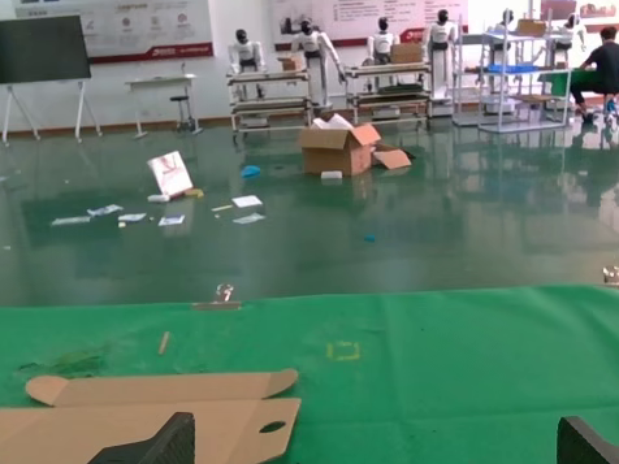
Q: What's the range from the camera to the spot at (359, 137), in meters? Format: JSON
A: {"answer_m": 4.18}
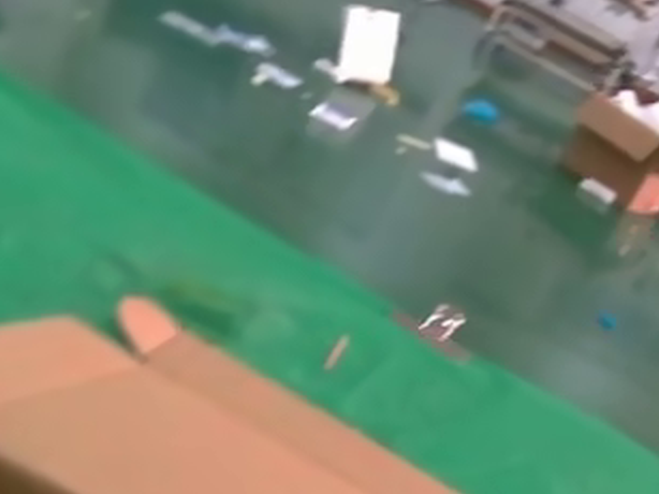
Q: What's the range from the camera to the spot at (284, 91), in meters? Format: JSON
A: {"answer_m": 3.88}
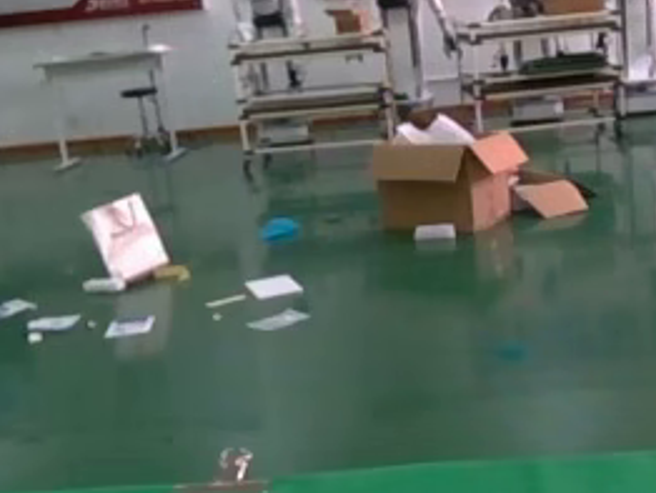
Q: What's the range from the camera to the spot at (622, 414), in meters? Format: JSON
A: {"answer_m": 2.69}
